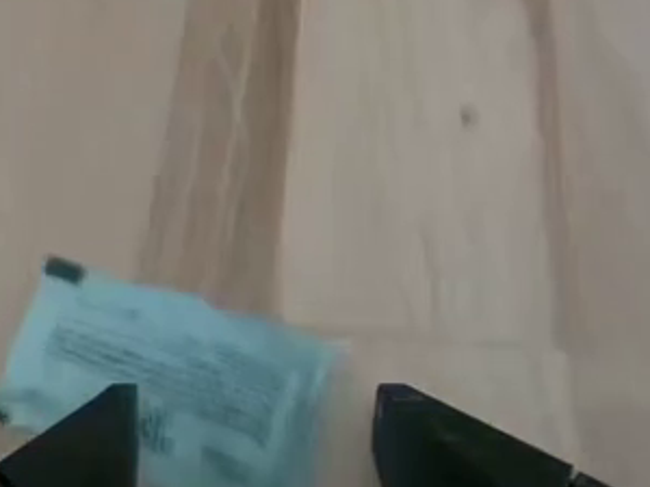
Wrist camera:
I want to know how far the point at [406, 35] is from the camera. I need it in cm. Approximately 14.3 centimeters
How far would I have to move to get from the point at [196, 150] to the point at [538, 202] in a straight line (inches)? Approximately 2.4 inches
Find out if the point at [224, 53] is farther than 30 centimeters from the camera No
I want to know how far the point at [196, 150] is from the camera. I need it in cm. Approximately 13.4 centimeters
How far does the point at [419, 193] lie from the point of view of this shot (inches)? Approximately 5.1 inches
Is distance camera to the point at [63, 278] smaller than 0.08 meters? No
